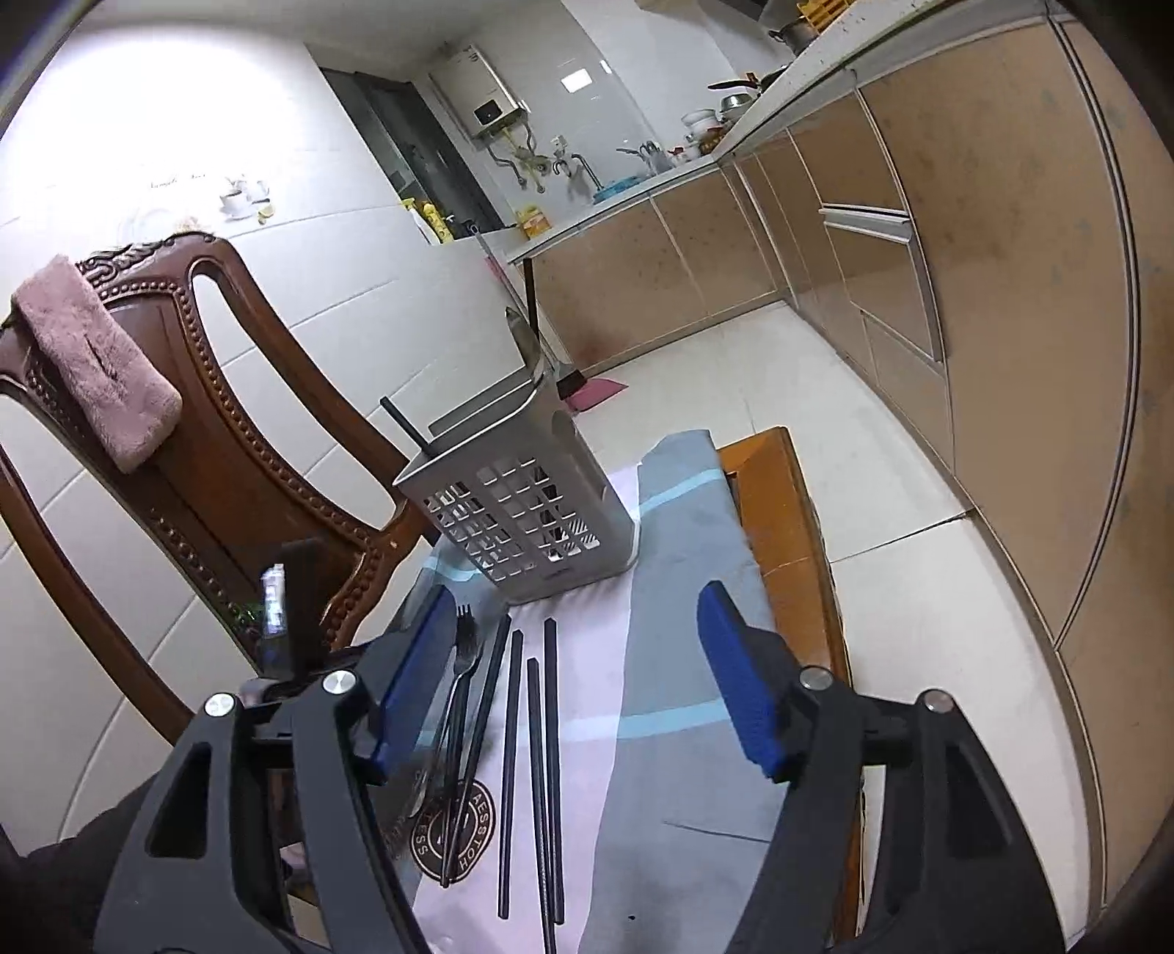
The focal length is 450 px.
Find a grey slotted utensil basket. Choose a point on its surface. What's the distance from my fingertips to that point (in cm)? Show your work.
Where the fingertips would meet: pixel (585, 601), depth ≈ 12.9 cm
Grey slotted utensil basket: pixel (515, 488), depth ≈ 33.1 cm
Forward = object depth - fingertip depth = 33.1 - 12.9 = 20.2 cm
Right of the fingertips ≈ -5.0 cm
Down from the fingertips ≈ -2.8 cm
Straight-line distance = √(forward² + right² + down²) = √(20.2² + (-5.0)² + (-2.8)²) = 21.0 cm
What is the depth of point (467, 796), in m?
0.243
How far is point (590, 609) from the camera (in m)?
0.343
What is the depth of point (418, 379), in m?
1.260
